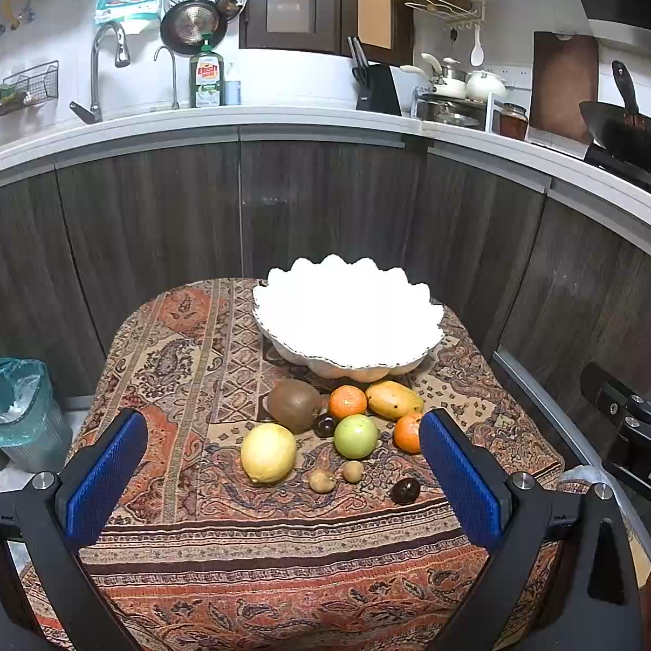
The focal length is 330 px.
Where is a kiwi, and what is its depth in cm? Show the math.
Location: (294, 406)
Endpoints: (271, 389), (316, 418)
Size in pixels = √((316 − 271)² + (418 − 389)²) = 54 px
Actual size ≈ 6.0 cm
Depth = focal length × actual size ÷ size in pixels = 330 × 6.0 ÷ 54 = 36.7 cm
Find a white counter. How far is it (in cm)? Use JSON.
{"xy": [287, 117], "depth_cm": 58.1}
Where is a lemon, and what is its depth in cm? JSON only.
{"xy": [268, 453], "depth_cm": 29.2}
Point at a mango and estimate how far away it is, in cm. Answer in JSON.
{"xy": [393, 399], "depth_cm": 36.7}
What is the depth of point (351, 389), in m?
0.38
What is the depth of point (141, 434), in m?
0.10
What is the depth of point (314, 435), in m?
0.36
